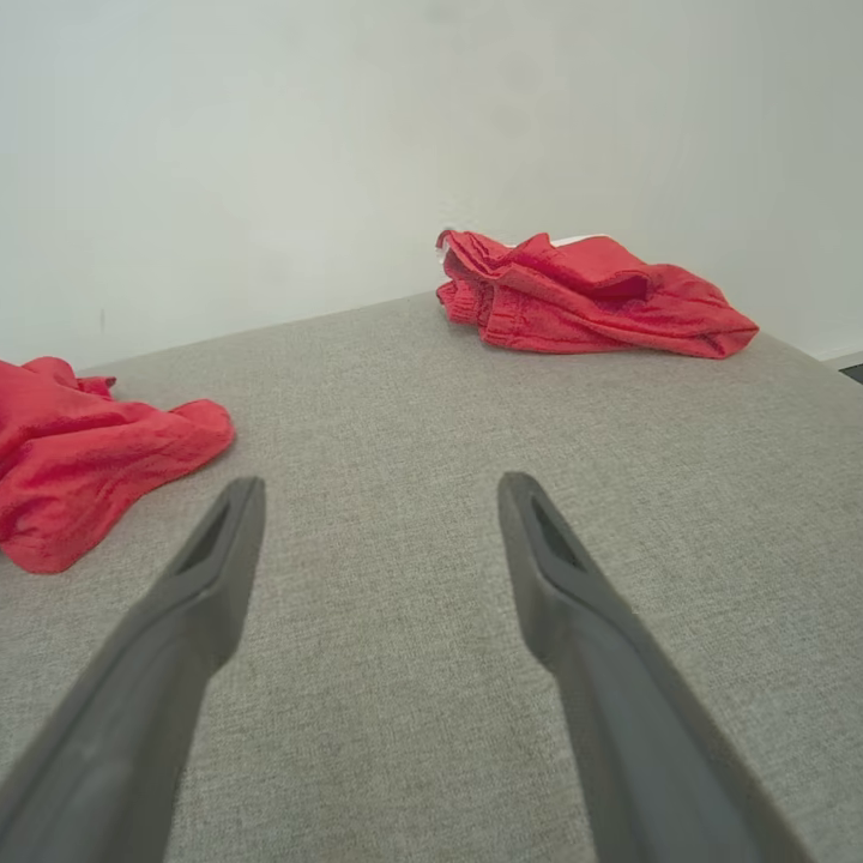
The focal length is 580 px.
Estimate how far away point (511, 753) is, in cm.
17.0
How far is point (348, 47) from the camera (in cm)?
51.8
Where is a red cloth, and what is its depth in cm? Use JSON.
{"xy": [574, 297], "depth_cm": 33.2}
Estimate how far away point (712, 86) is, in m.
0.594
